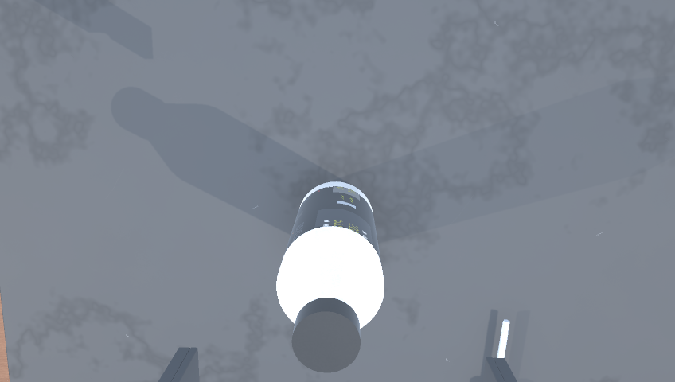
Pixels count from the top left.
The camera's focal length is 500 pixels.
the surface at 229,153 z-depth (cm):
37.9
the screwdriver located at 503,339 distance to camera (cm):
40.0
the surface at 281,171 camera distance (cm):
38.2
